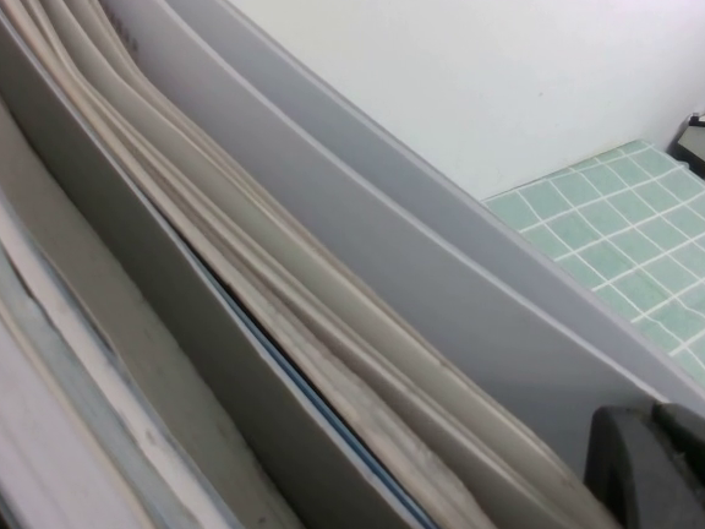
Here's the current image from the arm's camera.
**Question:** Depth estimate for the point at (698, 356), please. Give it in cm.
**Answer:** about 66.3 centimeters

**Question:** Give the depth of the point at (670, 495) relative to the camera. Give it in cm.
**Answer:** about 8.5 centimeters

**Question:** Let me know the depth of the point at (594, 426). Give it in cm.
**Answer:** about 11.2 centimeters

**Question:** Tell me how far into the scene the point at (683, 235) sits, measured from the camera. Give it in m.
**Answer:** about 0.811 meters

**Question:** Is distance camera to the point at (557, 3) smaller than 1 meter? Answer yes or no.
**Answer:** yes

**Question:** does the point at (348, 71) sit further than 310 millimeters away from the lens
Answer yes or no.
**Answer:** yes

